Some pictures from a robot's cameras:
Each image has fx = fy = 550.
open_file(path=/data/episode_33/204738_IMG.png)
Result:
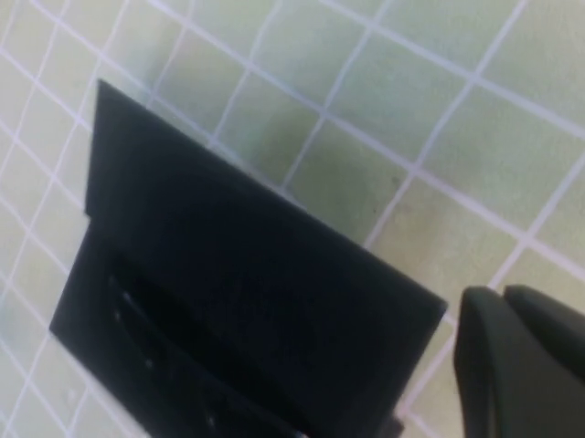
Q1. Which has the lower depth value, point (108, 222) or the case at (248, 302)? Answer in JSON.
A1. {"result": "case at (248, 302)"}

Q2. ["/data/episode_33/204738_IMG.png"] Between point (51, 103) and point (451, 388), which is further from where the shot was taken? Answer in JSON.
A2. {"result": "point (51, 103)"}

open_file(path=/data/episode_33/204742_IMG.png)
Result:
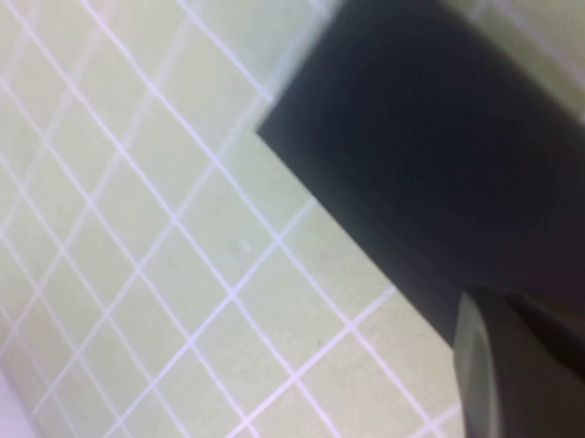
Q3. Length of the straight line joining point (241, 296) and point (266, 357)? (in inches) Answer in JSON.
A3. {"result_in": 1.3}

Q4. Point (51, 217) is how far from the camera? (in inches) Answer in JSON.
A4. {"result_in": 14.1}

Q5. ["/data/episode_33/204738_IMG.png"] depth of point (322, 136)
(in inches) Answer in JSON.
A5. {"result_in": 10.0}

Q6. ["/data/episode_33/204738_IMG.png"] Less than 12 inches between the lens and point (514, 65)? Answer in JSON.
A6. {"result": true}

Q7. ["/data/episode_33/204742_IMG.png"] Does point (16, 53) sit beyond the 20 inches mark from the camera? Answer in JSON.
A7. {"result": false}

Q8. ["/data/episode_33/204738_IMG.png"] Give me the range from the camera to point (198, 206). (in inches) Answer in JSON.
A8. {"result_in": 9.0}

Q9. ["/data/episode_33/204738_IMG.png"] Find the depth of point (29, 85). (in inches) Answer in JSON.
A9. {"result_in": 15.2}

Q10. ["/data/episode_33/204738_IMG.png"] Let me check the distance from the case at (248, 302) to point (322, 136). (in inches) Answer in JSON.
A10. {"result_in": 3.4}

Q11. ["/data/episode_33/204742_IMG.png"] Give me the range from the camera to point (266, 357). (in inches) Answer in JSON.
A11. {"result_in": 10.6}

